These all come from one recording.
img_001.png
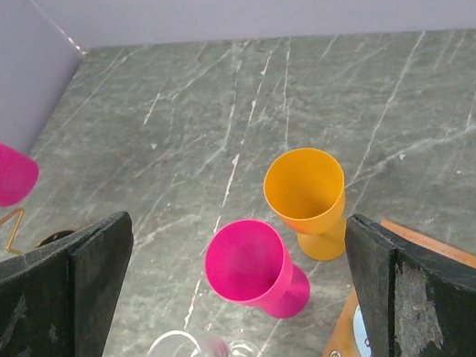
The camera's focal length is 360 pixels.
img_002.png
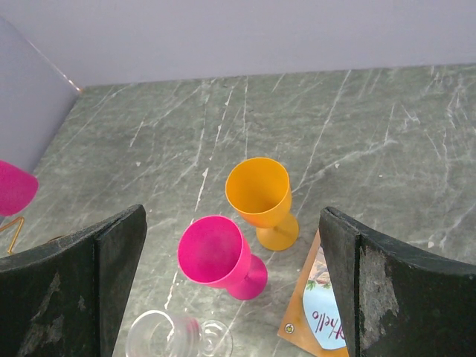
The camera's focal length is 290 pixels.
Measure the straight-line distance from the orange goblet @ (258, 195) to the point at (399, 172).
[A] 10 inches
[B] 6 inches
A

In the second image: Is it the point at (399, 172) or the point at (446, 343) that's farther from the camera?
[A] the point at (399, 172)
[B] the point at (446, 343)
A

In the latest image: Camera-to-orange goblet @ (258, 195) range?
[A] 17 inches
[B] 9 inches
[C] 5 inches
A

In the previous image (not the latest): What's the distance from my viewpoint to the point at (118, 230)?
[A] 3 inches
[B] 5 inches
B

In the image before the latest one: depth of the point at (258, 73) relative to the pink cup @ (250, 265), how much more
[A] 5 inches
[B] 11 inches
B

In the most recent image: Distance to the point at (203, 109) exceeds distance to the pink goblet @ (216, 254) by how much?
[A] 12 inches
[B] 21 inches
A

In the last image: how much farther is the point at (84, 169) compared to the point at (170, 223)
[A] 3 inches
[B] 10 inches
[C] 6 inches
C

